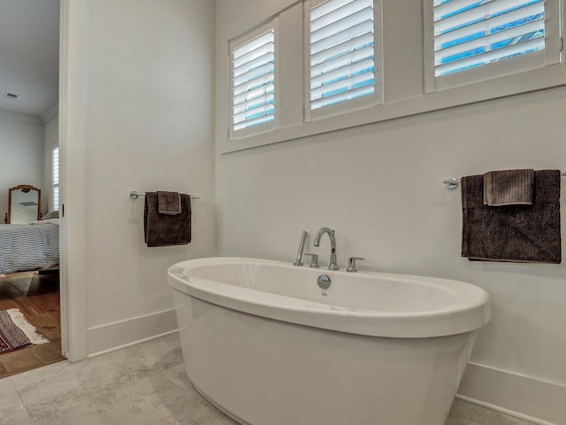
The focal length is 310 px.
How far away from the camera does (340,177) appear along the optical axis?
192 cm

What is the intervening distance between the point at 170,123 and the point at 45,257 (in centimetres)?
239

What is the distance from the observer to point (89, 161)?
191cm

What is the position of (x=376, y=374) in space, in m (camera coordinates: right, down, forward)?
(0.29, 0.50, 0.96)

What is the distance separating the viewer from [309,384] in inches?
41.2

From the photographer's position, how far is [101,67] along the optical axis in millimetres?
1971

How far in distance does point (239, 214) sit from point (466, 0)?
189cm

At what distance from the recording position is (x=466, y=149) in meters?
1.51

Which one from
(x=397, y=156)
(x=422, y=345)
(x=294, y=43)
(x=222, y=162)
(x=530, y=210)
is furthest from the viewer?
(x=222, y=162)

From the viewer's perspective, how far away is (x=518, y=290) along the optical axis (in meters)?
1.38

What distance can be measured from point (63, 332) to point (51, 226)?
7.32 feet

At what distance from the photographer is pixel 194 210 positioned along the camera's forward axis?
8.33 ft

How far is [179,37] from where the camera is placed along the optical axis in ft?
7.97

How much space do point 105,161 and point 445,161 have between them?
6.66 feet

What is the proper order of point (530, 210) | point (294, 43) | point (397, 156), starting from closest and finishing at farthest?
point (530, 210), point (397, 156), point (294, 43)

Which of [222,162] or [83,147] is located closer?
[83,147]

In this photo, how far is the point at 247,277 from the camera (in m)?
2.03

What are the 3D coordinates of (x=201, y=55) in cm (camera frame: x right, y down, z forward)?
(-70, -134, 259)

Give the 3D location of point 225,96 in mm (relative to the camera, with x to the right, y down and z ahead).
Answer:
(-498, -996, 2611)

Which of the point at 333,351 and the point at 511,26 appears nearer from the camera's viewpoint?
the point at 333,351

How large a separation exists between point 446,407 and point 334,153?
138 centimetres

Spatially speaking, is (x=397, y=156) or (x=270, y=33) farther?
(x=270, y=33)

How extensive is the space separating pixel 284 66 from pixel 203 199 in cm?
123
